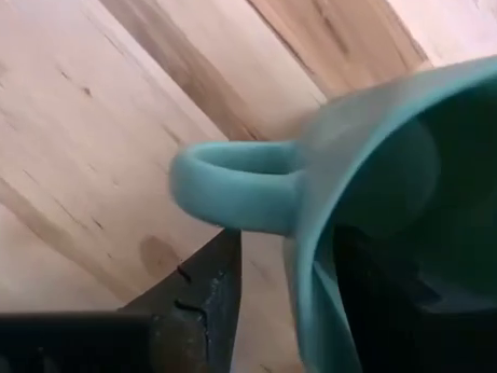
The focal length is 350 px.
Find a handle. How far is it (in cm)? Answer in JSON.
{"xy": [229, 184], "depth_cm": 8.4}
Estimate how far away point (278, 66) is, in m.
0.150
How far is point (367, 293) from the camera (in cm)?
8.0
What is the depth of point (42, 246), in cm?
16.7
